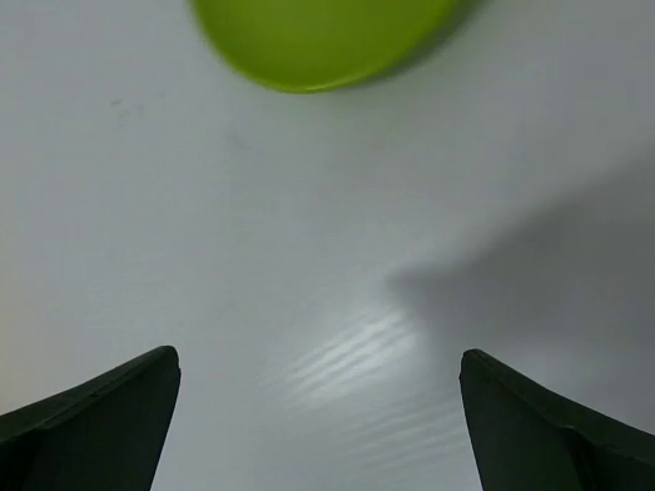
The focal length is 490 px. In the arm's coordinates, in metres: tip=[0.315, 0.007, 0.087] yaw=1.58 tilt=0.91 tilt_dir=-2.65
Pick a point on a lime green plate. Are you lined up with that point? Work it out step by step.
Lime green plate: at (291, 44)
Spot straight below the gripper: (410, 327)
Gap right in the picture: about -0.055 m
Gap up in the picture: about 0.124 m
Picture right, in the arm's axes = (cos(yaw), sin(yaw)) = (cos(1.58), sin(1.58)) = (-0.009, 1.000)
Picture up, in the arm's axes = (-sin(yaw), cos(yaw)) = (-1.000, -0.009)
Move = gap right * picture right + gap up * picture up = -0.055 * (-0.009, 1.000) + 0.124 * (-1.000, -0.009) = (-0.124, -0.056) m
Target = tip + move = (0.315, 0.007) + (-0.124, -0.056) = (0.191, -0.049) m
Distance to move = sqrt((-0.124)^2 + (-0.056)^2) = 0.136 m
Lined up (within 0.02 m)? 0.136 >= 0.02, so no
